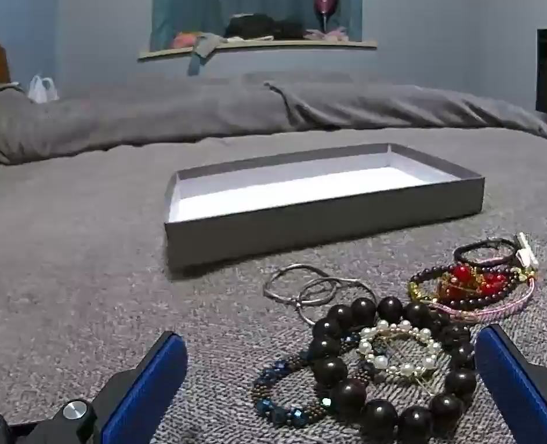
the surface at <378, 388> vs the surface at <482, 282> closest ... The surface at <378, 388>
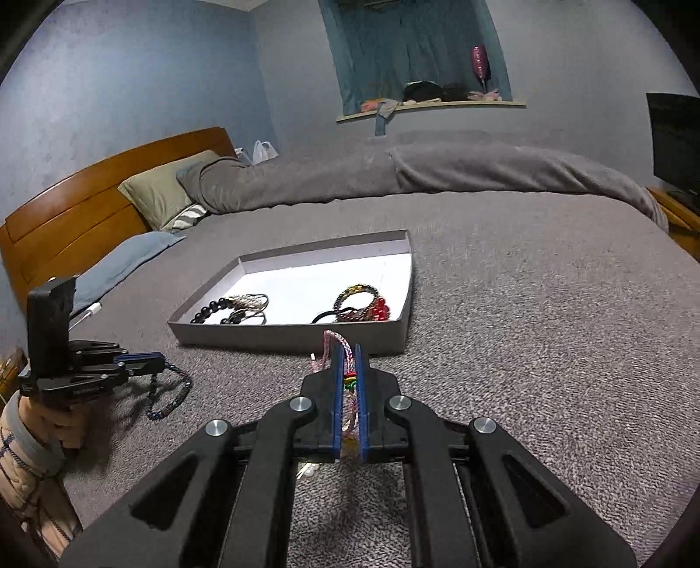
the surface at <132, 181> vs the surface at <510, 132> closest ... The surface at <132, 181>
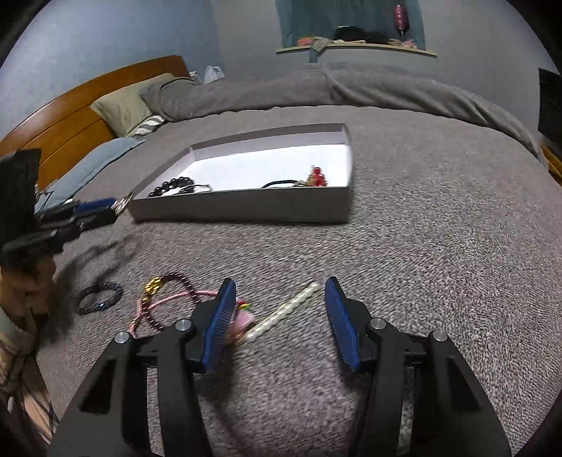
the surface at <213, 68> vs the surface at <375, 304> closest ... The surface at <375, 304>
